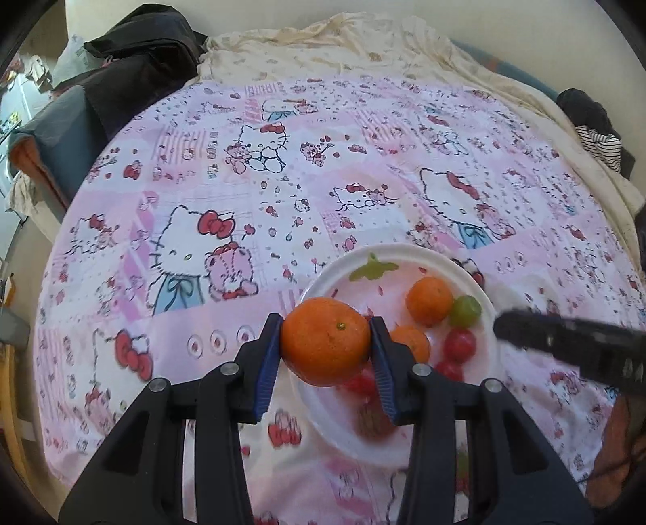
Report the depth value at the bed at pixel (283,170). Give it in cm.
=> About 30.5cm.
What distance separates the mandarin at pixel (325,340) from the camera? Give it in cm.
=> It's 9.7cm away.
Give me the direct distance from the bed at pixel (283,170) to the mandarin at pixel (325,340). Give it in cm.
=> approx 26.1cm
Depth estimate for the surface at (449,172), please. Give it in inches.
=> The depth is 12.5in.
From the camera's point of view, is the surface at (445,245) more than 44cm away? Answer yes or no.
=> No
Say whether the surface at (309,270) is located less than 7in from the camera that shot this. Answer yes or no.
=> No
